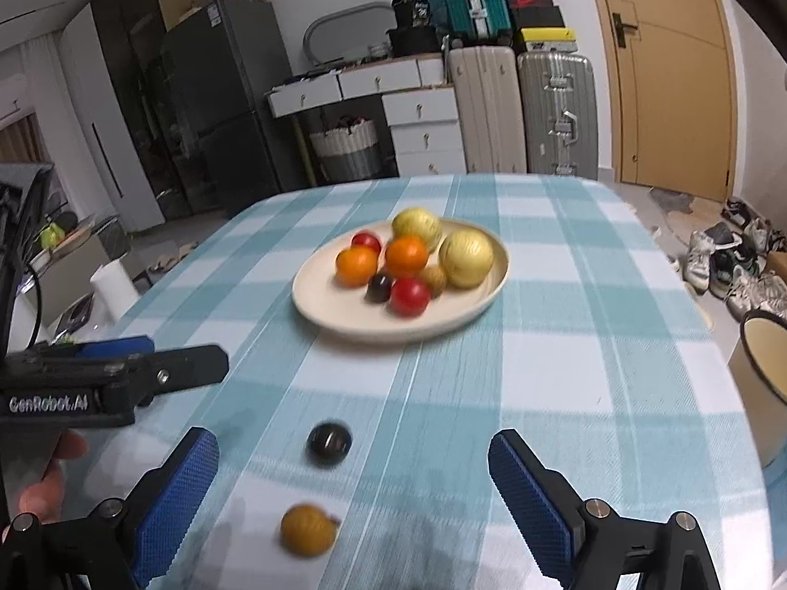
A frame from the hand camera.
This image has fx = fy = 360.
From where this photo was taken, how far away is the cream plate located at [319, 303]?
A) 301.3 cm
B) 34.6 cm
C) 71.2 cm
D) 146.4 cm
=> B
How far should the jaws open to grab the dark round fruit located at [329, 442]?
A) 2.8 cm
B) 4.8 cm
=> A
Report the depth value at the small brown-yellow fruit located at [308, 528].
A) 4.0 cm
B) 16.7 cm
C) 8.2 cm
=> B
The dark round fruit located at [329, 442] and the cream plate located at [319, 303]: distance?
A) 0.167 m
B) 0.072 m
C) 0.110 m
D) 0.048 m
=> A
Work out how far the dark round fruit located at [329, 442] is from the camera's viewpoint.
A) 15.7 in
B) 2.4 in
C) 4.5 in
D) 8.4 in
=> D
